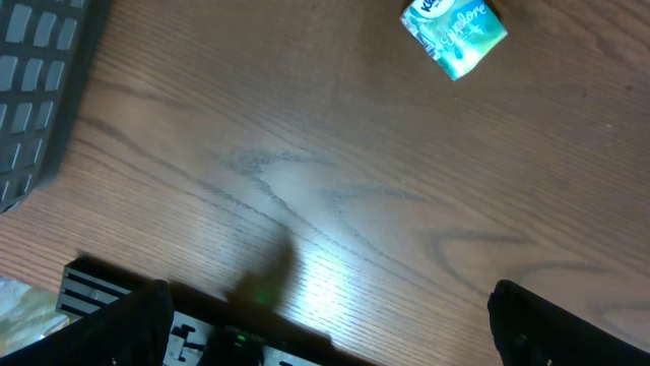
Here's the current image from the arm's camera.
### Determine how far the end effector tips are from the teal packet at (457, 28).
0.259 m

